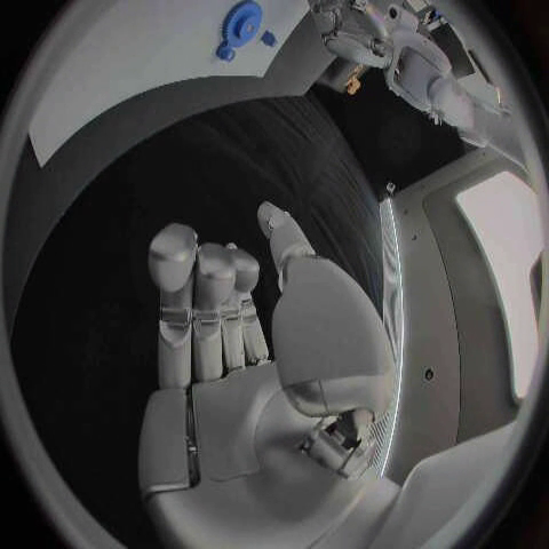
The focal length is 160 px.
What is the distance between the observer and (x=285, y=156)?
1002 millimetres

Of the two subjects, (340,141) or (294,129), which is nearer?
(294,129)

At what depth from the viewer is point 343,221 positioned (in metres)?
1.360

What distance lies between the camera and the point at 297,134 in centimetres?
115.0

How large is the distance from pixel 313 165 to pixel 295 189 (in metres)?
0.405

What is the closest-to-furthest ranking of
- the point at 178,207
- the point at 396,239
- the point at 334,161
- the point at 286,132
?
the point at 178,207
the point at 286,132
the point at 334,161
the point at 396,239

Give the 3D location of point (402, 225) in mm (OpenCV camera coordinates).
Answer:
(2159, -626, 1931)

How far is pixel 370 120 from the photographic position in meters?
1.597

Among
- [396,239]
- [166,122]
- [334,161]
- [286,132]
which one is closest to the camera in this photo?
[166,122]

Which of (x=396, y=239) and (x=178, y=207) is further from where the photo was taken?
(x=396, y=239)

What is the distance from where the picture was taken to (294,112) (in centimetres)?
118.8

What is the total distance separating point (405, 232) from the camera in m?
1.840

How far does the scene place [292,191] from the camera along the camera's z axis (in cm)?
98.5

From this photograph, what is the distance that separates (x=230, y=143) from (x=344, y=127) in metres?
2.194

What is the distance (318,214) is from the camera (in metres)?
1.121

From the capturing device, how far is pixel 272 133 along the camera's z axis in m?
0.966

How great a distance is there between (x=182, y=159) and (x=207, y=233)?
323 mm

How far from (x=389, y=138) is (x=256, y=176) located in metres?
2.428

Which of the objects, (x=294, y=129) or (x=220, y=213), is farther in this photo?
(x=294, y=129)

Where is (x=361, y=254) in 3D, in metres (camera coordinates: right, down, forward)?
(1.010, -0.169, 1.512)

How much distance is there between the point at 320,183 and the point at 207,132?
37.52 inches

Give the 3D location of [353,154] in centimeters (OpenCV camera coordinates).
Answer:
(135.0, -152.7, 198.6)

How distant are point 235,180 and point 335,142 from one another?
5.462 feet
